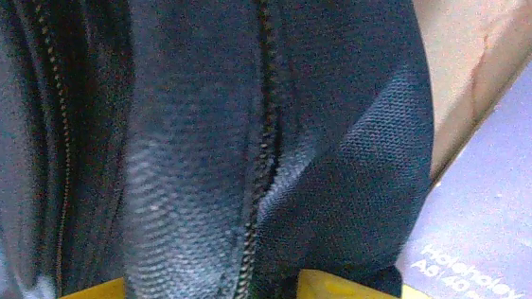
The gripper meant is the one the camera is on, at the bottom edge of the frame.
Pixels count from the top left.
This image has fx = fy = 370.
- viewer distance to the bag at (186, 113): 60 millimetres
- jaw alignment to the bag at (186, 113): left: 8 millimetres, up: 51 millimetres
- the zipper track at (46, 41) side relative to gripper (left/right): left
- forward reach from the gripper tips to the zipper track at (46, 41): 49 millimetres
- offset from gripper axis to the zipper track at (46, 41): left: 58 millimetres, up: 52 millimetres
